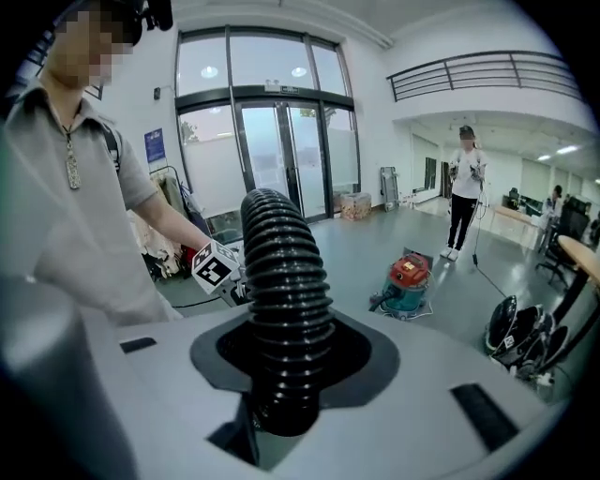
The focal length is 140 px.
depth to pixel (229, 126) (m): 1.96
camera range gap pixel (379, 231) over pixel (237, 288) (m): 2.07
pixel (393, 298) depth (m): 0.88
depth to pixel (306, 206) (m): 3.00
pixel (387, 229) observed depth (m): 2.43
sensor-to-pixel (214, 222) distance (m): 2.41
